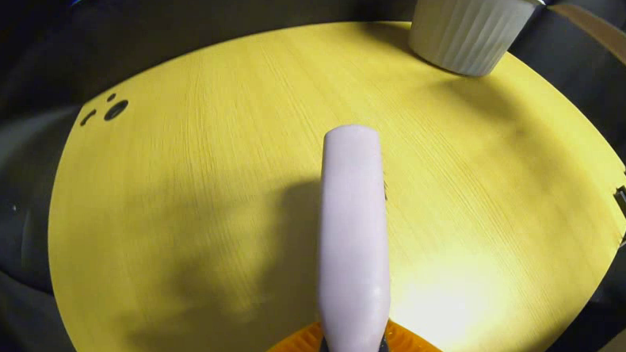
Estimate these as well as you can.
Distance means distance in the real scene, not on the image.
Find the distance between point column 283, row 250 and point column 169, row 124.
23.2 centimeters
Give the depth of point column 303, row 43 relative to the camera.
37.5 centimeters
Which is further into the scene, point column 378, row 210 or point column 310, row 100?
Point column 310, row 100
